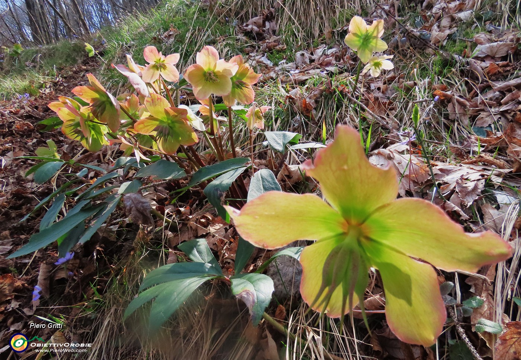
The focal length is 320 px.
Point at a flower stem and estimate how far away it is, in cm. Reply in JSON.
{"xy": [213, 131], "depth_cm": 36.9}
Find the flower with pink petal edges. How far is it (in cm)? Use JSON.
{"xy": [210, 74], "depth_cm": 34.7}
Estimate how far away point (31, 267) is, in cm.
47.7
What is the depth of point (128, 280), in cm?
40.1
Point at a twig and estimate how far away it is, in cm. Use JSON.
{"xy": [370, 113], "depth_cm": 54.0}
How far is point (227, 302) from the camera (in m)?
0.352
